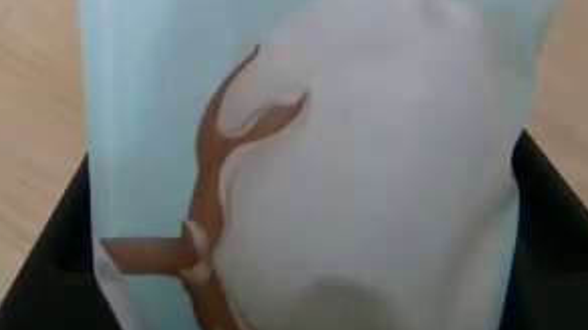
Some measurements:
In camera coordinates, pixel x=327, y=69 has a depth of 6.9 cm.
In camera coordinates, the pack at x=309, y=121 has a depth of 6.9 cm.
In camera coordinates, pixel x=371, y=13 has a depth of 6.9 cm.
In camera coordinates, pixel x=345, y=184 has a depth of 7.0 cm.
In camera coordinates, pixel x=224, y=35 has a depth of 6.9 cm.
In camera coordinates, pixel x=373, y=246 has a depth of 7.2 cm.
